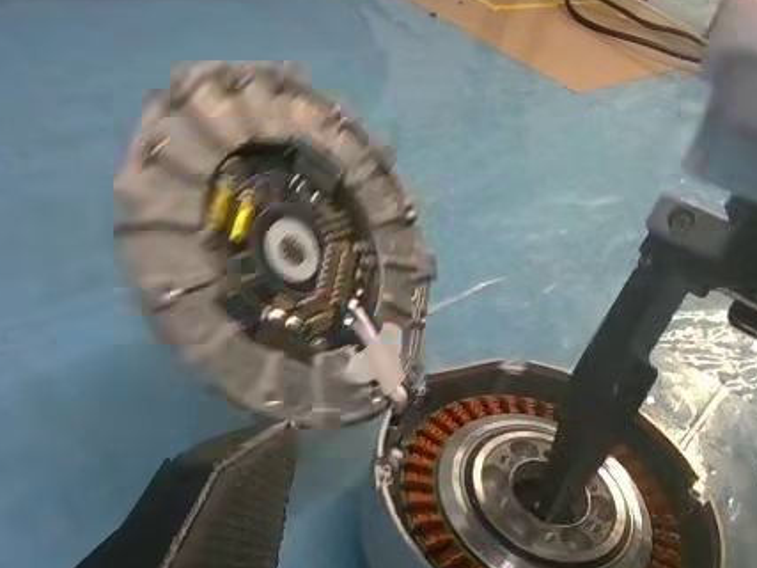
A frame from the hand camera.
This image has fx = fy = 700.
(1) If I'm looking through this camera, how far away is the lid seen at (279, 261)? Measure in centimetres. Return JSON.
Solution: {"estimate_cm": 16.6}
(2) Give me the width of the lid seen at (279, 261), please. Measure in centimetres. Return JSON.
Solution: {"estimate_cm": 8.6}
